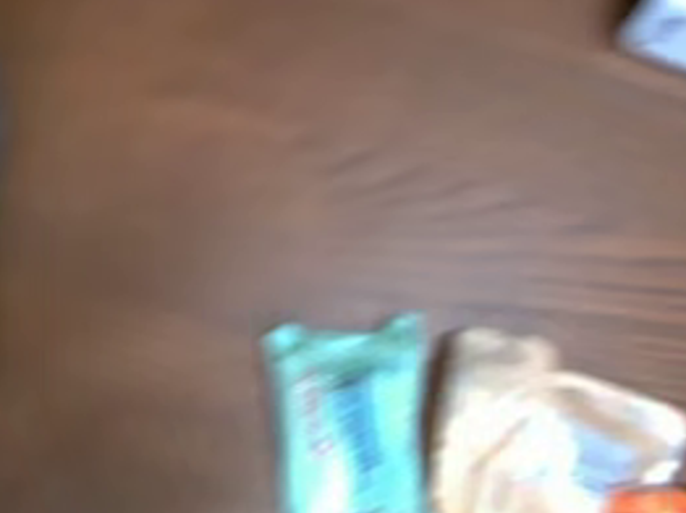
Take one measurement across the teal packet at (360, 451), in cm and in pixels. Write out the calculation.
True span ≈ 6.8 cm
Endpoints: (284, 460), (420, 444)
Apparent span = √((420 - 284)² + (460 - 444)²) = 137 px
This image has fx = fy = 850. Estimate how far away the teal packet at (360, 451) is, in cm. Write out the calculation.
Depth = focal length × true span / apparent span = 850 × 6.8 / 137 = 42.2 cm
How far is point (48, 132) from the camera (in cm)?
46.0
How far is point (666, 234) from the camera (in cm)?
49.4
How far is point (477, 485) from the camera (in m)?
0.419
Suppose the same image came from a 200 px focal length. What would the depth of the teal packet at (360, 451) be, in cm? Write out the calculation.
Depth = focal length × true span / apparent span = 200 × 6.8 / 137 = 9.9 cm
